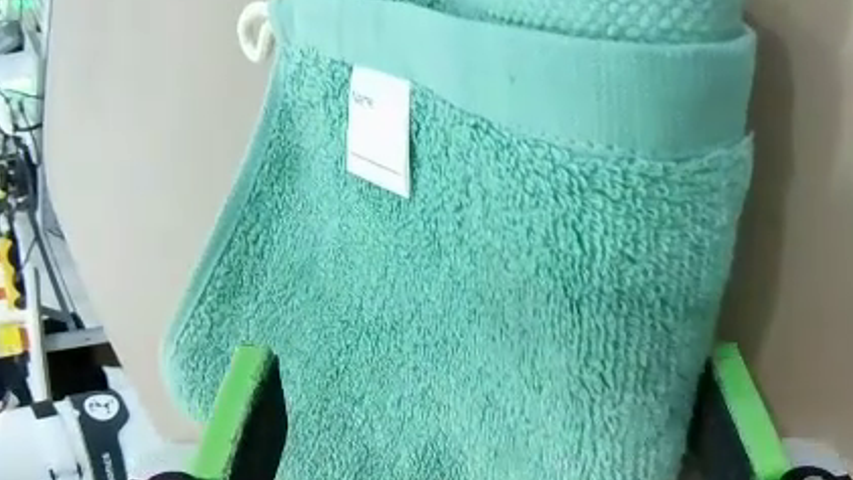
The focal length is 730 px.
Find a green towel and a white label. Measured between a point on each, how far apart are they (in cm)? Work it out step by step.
Green towel: pixel (493, 337), depth ≈ 14.8 cm
White label: pixel (379, 98), depth ≈ 18.8 cm
Offset in the image plane ≈ 5.9 cm
Depth offset = 18.8 − 14.8 = 4.0 cm
Straight-line distance = √(offset in the image plane² + depth offset²) = √(5.9² + 4.0²) = 7.1 cm
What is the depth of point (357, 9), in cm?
19.1
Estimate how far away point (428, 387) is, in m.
0.17
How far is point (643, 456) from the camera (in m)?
0.12
